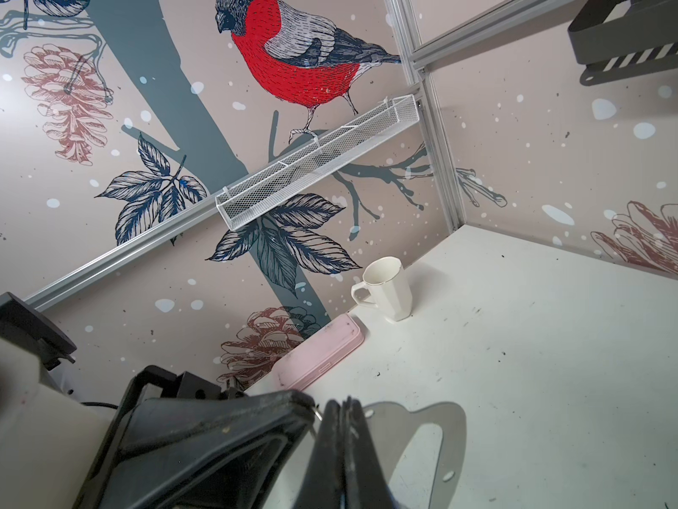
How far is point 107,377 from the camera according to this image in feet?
1.995

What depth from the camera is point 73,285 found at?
0.520 metres

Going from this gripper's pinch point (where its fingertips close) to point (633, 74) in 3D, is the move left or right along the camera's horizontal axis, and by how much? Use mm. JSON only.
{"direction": "right", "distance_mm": 295}

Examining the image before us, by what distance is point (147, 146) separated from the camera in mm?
535

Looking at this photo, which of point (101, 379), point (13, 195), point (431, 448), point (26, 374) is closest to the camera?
point (26, 374)

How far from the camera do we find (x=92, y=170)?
0.513 metres

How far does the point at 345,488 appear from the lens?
0.066 m

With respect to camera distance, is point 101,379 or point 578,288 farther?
point 101,379

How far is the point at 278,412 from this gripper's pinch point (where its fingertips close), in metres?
0.029

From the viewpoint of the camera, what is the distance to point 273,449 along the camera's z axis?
0.123 m

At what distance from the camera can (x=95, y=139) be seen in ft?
1.654

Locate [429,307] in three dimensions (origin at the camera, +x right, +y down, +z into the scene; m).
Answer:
(0.194, 0.105, 0.606)

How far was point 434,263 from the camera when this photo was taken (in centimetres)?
71.3

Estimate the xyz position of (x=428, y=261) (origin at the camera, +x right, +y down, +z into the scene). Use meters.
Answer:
(0.229, 0.017, 0.728)

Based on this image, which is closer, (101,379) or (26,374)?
(26,374)

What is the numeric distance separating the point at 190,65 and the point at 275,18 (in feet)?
0.617

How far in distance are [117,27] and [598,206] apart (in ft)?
2.910

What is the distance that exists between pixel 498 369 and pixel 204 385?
432 millimetres

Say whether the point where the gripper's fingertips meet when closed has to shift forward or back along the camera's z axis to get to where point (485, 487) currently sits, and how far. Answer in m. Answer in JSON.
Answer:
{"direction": "forward", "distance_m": 0.245}

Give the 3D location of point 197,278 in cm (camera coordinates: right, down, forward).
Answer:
(-30.7, 4.7, 62.6)

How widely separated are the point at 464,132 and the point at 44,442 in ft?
2.570

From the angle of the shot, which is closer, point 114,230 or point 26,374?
point 26,374

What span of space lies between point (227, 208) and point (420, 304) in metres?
0.440

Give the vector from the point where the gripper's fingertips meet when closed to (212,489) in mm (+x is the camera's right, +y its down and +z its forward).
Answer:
(-57, 49, 34)

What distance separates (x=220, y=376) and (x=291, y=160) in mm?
508

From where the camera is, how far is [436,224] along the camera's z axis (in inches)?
33.11

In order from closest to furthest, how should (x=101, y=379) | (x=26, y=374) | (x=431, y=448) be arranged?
(x=26, y=374)
(x=431, y=448)
(x=101, y=379)
